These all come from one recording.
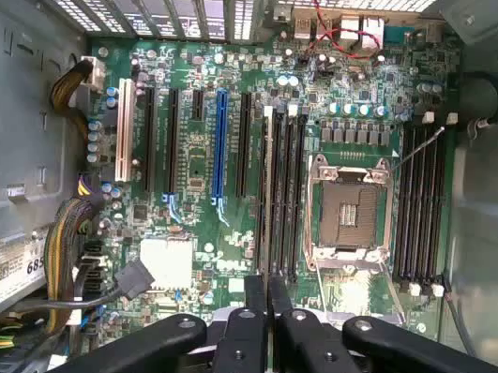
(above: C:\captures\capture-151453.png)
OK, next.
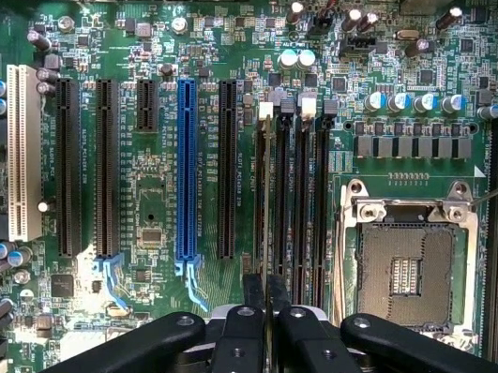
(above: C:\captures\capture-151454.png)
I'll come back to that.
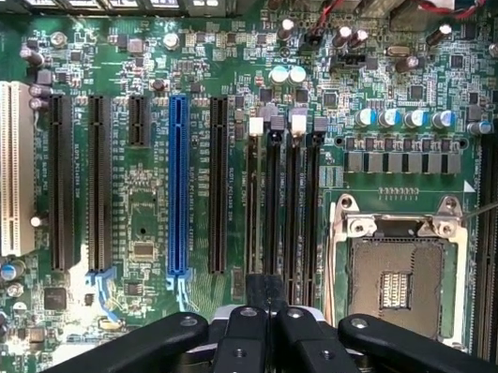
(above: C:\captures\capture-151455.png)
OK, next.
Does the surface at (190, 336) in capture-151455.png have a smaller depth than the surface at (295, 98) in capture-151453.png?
Yes

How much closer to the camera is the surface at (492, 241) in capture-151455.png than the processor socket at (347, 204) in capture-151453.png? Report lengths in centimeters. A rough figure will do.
13 centimetres

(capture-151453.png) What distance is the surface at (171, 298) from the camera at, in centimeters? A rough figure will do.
About 32 centimetres

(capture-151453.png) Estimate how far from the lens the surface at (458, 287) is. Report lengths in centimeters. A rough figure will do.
About 33 centimetres

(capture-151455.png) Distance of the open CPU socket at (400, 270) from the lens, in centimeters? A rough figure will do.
About 20 centimetres

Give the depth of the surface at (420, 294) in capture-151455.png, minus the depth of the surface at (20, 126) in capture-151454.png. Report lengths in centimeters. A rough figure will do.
3 centimetres

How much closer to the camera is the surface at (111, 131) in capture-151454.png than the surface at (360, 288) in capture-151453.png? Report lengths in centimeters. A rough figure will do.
15 centimetres

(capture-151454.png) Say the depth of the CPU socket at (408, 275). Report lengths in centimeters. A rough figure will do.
About 20 centimetres

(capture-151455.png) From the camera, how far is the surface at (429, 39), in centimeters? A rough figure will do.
About 19 centimetres

